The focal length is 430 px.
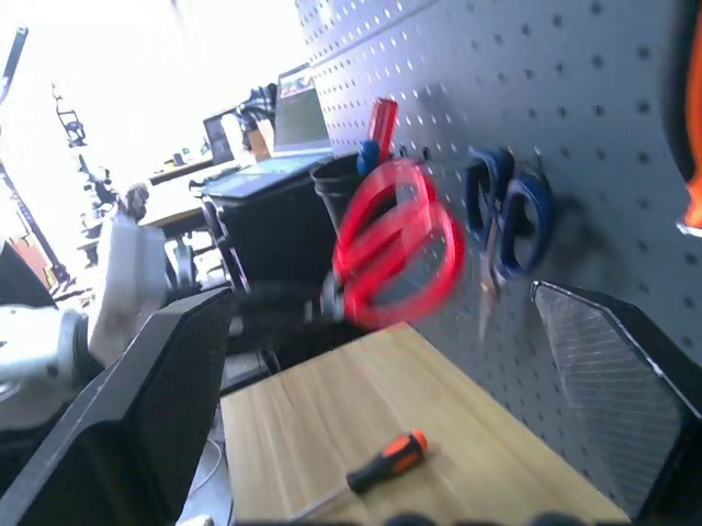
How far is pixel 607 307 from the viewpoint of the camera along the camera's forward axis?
80 mm

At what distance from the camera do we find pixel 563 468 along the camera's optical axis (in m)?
0.360

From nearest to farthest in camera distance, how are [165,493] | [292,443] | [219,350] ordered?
[165,493], [219,350], [292,443]

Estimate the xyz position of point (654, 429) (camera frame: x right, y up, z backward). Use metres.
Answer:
(0.047, -0.025, -0.065)

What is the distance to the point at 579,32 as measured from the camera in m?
0.233

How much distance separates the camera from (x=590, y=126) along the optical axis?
0.806 feet

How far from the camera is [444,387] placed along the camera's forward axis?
1.630ft

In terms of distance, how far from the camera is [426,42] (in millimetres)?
371

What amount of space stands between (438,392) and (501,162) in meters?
0.291

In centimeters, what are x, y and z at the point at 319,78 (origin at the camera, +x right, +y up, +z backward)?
(-4.1, 28.7, -66.5)

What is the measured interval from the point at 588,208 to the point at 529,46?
0.355 feet

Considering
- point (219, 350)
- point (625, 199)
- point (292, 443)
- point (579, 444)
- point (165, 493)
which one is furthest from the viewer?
point (292, 443)

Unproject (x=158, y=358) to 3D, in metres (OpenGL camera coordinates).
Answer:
(-0.030, -0.015, -0.069)

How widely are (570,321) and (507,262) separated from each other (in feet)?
0.743

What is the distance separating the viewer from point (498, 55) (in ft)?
0.965

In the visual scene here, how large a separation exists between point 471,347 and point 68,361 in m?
0.395

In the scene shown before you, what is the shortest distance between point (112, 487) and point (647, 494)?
81 mm

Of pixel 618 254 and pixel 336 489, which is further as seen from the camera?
pixel 336 489

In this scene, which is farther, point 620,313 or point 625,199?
point 625,199

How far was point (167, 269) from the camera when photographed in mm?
226

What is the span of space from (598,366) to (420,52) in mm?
369

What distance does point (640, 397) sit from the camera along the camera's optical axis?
0.225 ft

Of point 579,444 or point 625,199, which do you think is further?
point 579,444
